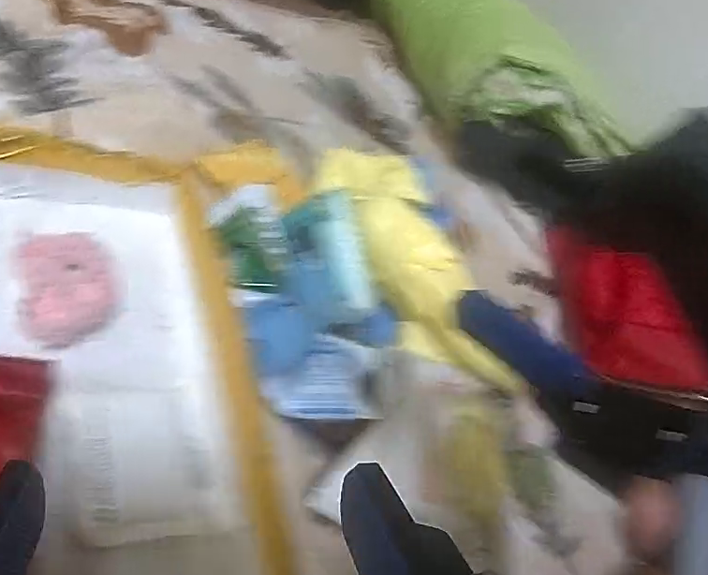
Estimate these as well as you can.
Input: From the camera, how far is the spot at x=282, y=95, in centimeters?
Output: approximately 53.2 cm
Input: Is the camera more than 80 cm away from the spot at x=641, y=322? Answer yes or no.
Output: no
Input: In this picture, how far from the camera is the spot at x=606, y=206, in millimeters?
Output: approximately 124 mm
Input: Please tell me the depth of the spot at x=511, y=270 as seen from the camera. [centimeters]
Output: approximately 58.7 cm
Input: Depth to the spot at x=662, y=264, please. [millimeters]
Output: approximately 122 mm
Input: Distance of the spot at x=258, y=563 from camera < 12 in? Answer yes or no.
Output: yes
